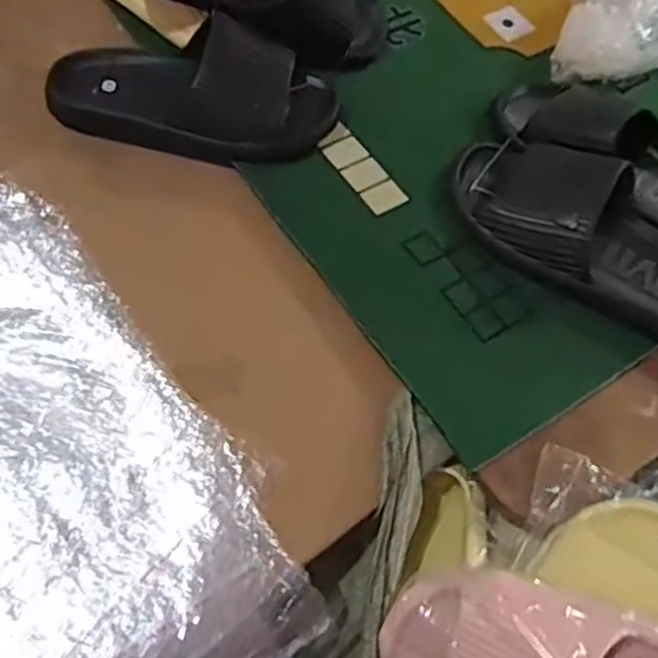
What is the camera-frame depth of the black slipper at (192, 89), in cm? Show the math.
Edges: (60, 57), (337, 122)
True span parallel to the image plane ≈ 27.0 cm
Span in pixels = sqrt((337 - 60)^2 + (122 - 57)^2) = 285 px
Focal length ≈ 700 px
Depth = focal length * true span / span in pixels = 700 * 27.0 / 285 = 66.3 cm
